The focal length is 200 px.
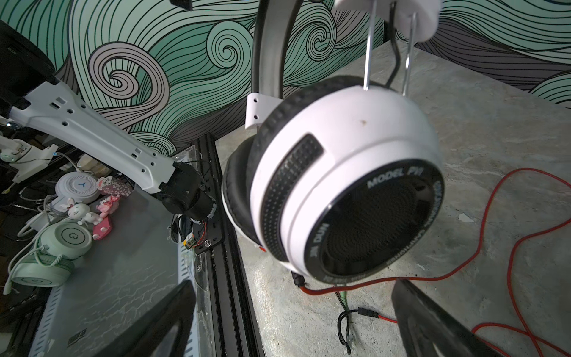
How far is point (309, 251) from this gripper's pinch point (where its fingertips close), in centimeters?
2.6

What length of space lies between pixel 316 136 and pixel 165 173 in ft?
1.285

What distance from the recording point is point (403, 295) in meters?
0.080

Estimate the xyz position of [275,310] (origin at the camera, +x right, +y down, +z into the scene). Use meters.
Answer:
(-0.031, 0.223, 0.354)

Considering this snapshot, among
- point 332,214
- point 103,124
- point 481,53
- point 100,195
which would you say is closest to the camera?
point 332,214

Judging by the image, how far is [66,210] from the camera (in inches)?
22.46

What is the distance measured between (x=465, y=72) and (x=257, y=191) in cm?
68.7

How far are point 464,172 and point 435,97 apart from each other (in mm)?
219

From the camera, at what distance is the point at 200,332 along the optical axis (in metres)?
0.367

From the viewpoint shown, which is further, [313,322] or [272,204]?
[313,322]

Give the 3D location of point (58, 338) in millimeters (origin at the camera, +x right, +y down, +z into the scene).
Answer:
(-527, 340, 450)

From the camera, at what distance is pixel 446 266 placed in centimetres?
31.7

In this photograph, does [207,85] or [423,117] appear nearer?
[423,117]

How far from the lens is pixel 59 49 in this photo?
0.459 metres

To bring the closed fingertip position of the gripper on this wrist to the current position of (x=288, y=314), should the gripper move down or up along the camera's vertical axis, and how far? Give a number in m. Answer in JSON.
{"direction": "down", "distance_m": 0.173}

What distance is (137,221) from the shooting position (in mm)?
577

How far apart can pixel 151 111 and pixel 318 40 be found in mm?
569

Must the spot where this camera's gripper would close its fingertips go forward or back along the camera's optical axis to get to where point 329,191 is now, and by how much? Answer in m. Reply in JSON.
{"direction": "back", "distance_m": 0.023}

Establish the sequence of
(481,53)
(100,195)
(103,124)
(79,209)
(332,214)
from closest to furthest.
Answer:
(332,214) < (103,124) < (481,53) < (79,209) < (100,195)

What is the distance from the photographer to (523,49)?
1.425 feet

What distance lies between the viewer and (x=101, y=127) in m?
0.312

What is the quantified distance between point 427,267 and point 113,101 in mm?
825

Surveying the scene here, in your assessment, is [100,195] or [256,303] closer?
[256,303]

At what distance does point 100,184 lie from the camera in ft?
2.072

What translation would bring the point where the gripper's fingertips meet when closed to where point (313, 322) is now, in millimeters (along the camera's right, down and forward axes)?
(33, 174, 234)

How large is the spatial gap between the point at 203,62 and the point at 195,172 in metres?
0.342

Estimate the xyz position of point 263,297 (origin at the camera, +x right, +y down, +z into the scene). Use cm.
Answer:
(-5.7, 21.1, 37.1)
